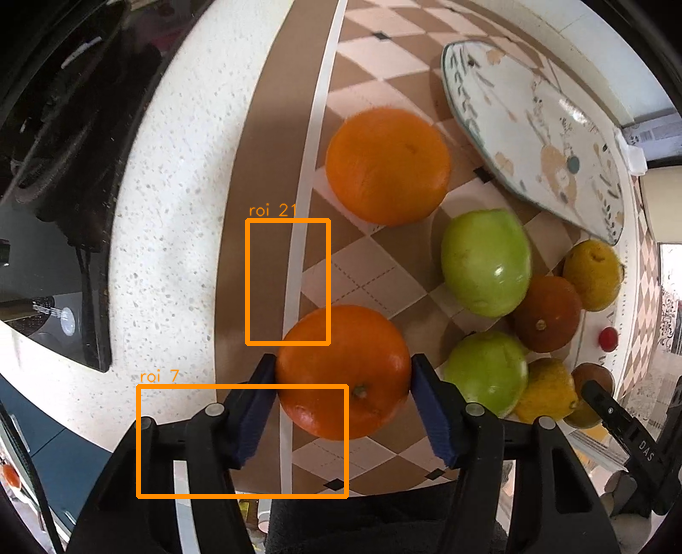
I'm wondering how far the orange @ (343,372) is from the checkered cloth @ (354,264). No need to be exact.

Approx. 71 mm

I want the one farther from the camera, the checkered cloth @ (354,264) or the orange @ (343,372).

The checkered cloth

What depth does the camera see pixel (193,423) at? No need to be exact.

Approx. 62 mm

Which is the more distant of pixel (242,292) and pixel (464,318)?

Pixel (464,318)

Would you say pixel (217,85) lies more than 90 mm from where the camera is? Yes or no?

Yes

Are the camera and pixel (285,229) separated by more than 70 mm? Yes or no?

Yes

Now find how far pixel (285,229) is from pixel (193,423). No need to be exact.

Approx. 109 mm

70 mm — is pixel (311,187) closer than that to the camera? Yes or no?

No

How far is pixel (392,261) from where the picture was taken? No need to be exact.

Approx. 151 mm

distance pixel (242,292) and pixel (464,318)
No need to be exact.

Approx. 141 mm

